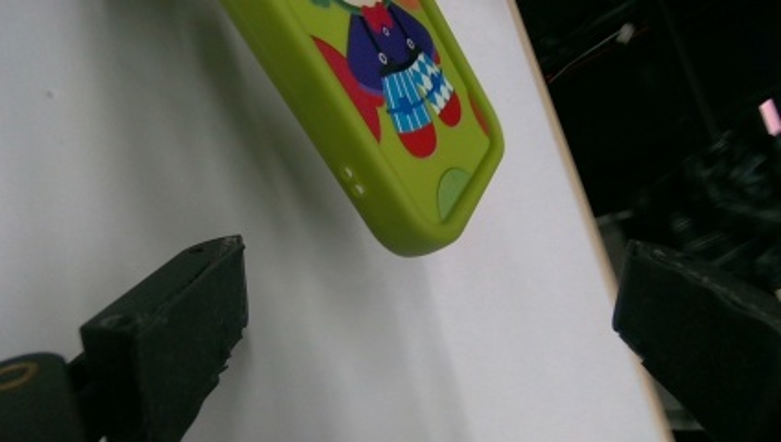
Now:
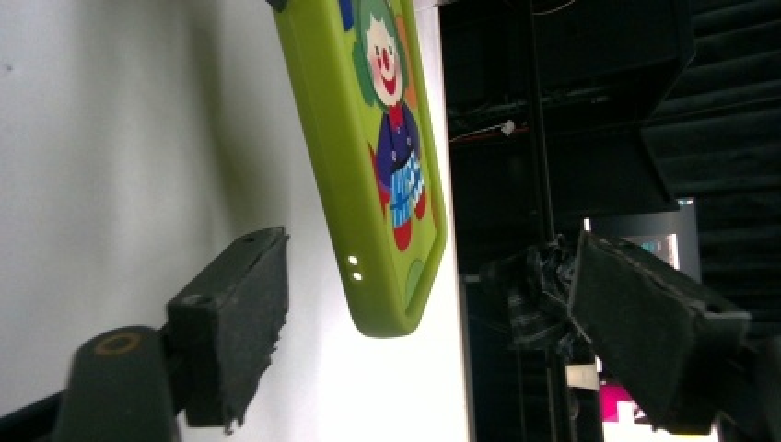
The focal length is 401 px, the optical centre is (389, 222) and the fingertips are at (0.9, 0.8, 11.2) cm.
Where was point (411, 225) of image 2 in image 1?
[435, 131]
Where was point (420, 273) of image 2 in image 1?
[466, 183]
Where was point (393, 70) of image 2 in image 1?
out of view
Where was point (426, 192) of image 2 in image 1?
[459, 97]
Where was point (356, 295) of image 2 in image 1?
[367, 210]
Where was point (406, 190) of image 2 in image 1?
[415, 94]
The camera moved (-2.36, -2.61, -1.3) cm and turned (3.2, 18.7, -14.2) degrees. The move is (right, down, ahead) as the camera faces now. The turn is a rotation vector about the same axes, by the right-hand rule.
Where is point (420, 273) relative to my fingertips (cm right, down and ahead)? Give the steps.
In image 1: (466, 183)
Lens distortion: small
Corrected for the turn = (466, 183) rotated by (-3.2, -18.7, 14.2) degrees = (339, 209)
Parallax in x = 339 - 420 = -81 px
Pixels from centre = 339 - 389 = -50 px
Depth = (focal length * move right - pixels from centre * move ahead) / parallax = (401 * (-2.36) - (-50) * (-1.3)) / (-81) = (-946.36 - 65) / (-81) = -1011.36 / (-81) = 12.5 cm
Right of the camera = (x - centre x) * depth / focal length = (420 - 389) * 12.5 / 401 = 1.0 cm
Down from the camera = (y - centre y) * depth / focal length = (273 - 222) * 12.5 / 401 = 1.6 cm
From the fingertips = (right, down, depth) - fingertips = (1.0, 1.6, 12.5) - (0.9, 0.8, 11.2) = (0.1, 0.8, 1.3) cm
Between the fingers? maybe
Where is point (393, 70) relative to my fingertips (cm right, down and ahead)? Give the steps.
In image 1: out of view, so can't triangulate
Depth by eye ≈ 12.5 cm
Right of the camera = (x - centre x) * depth / focal length = (393 - 389) * 12.5 / 401 = 0.1 cm
Down from the camera = (y - centre y) * depth / focal length = (70 - 222) * 12.5 / 401 = -4.7 cm
From the fingertips = (right, down, depth) - fingertips = (0.1, -4.7, 12.5) - (0.9, 0.8, 11.2) = (-0.8, -5.5, 1.3) cm
Between the fingers? no
